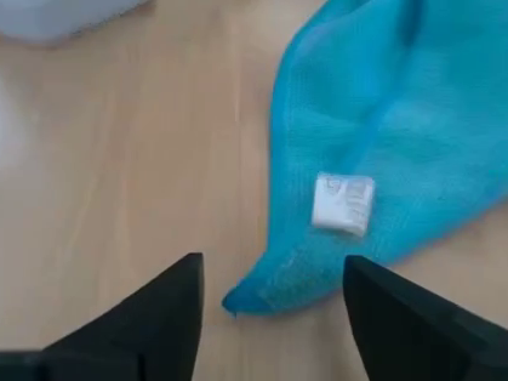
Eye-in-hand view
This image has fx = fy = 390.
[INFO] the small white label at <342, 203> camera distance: 5in
